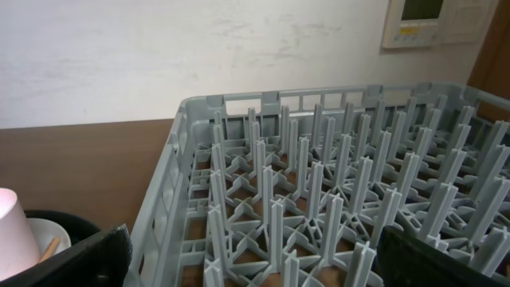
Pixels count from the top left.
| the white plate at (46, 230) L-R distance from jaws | 9.5 in left |
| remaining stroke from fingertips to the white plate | 6.1 in |
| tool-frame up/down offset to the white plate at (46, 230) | 5.8 in down |
